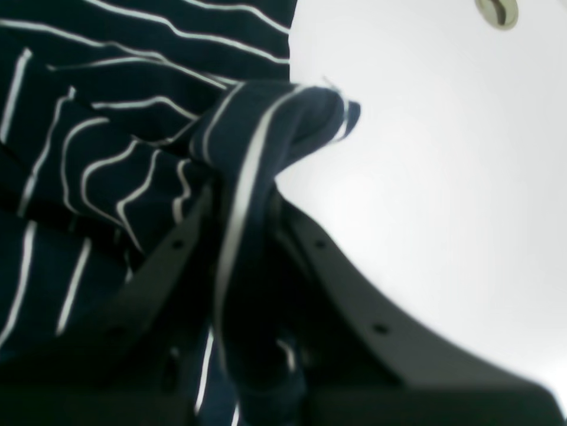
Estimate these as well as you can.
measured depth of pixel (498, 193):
332 millimeters
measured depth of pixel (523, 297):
345 millimeters
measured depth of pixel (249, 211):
98 millimeters
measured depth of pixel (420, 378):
51 millimeters
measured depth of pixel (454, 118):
309 millimeters
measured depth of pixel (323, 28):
253 millimeters
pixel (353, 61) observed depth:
264 millimeters
